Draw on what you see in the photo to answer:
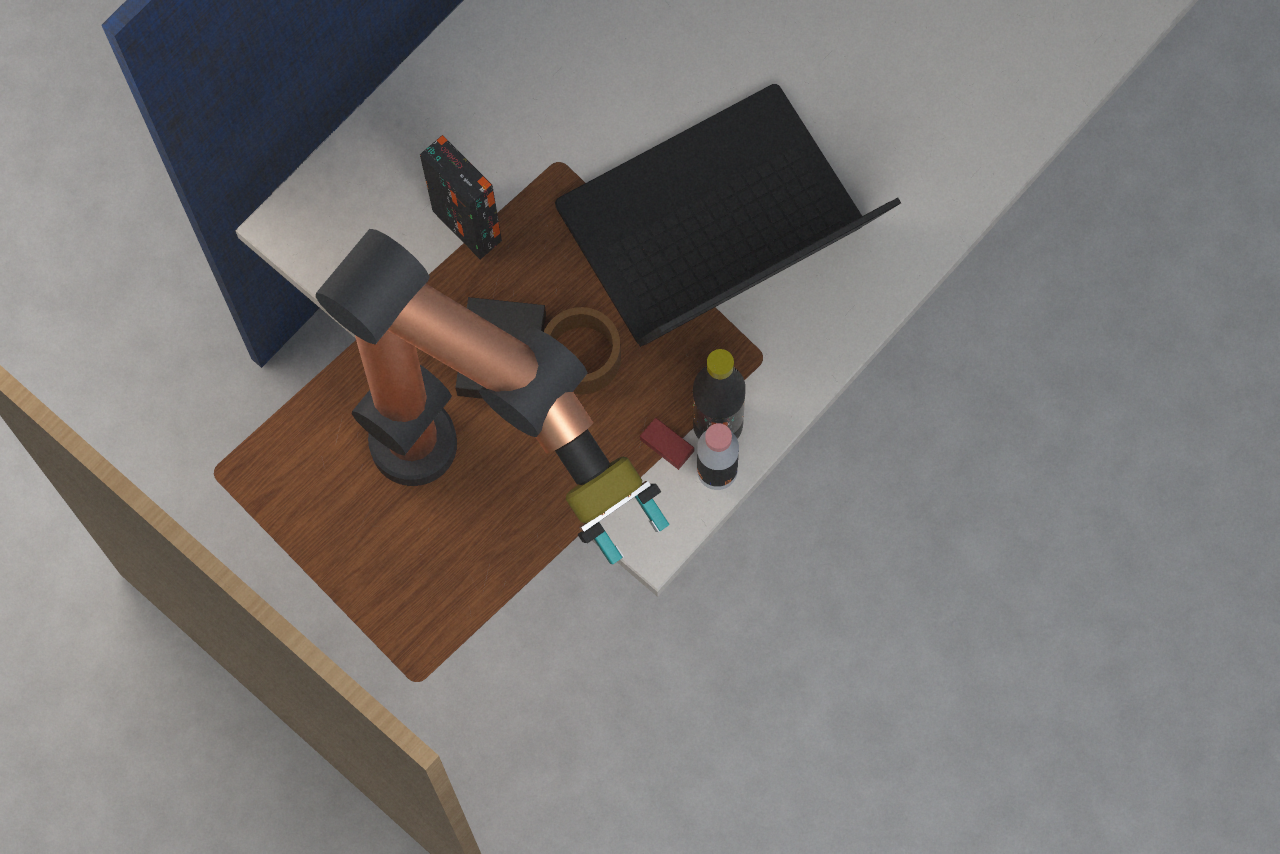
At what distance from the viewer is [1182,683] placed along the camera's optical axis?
3.977 meters

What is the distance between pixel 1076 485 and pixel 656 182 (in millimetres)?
909

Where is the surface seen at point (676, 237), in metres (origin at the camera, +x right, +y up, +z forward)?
(0.044, 0.229, 3.471)

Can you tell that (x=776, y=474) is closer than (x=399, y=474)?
No

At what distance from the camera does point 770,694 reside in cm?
398.1

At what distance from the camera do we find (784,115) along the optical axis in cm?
351.8

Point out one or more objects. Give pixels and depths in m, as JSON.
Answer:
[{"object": "bottle", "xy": [719, 395], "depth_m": 3.248}]

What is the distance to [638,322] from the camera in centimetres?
344.1

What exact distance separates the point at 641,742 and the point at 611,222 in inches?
33.00

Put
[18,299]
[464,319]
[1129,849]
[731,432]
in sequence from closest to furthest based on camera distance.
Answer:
[464,319]
[731,432]
[1129,849]
[18,299]

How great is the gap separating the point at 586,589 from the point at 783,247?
0.760 metres

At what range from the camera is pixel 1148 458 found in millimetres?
4074

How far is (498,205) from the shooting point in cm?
350.2

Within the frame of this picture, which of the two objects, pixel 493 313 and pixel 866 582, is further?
pixel 866 582

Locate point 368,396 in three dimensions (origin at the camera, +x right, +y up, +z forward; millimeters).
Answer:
(-306, 34, 3238)

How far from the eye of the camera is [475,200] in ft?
10.863

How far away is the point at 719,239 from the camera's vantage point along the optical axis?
11.384 ft

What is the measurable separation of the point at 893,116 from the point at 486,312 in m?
0.562
